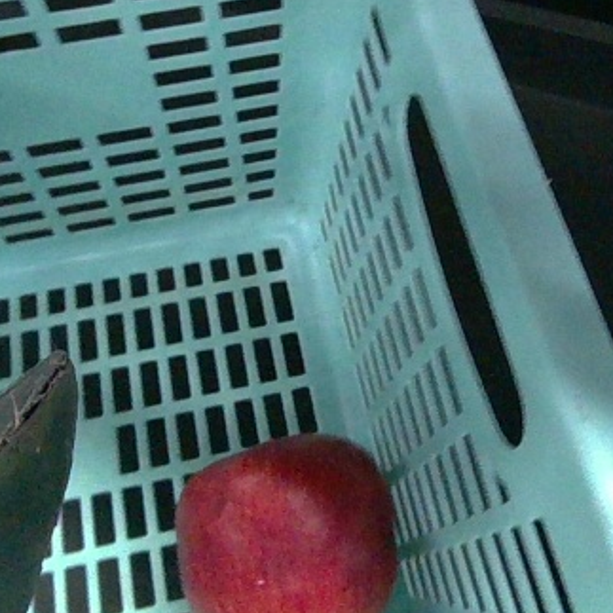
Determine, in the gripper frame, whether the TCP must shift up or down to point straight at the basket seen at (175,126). down
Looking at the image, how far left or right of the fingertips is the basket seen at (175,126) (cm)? 7.2 to the left
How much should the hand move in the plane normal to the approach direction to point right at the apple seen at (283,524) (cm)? 2.2 to the left; 15.1 down
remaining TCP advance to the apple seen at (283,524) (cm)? 9.5
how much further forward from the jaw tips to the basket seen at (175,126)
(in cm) 22.3
